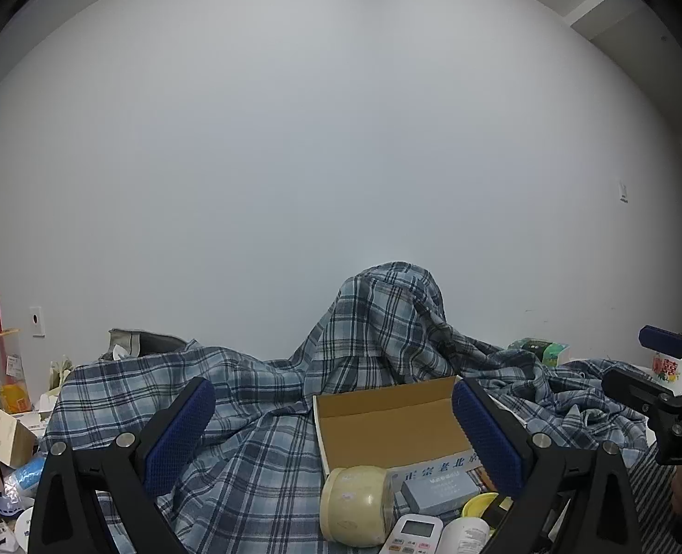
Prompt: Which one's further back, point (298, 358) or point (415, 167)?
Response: Point (415, 167).

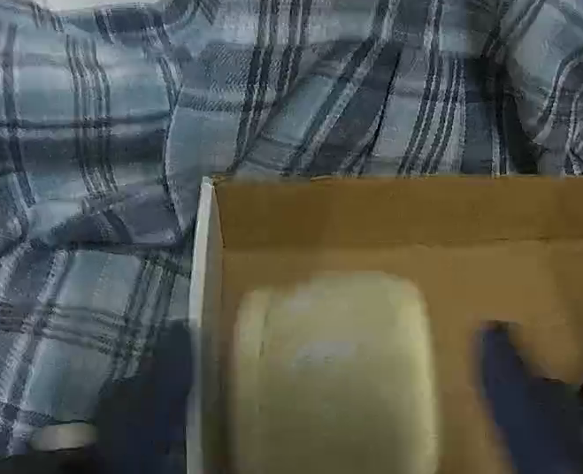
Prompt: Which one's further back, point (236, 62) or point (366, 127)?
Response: Point (366, 127).

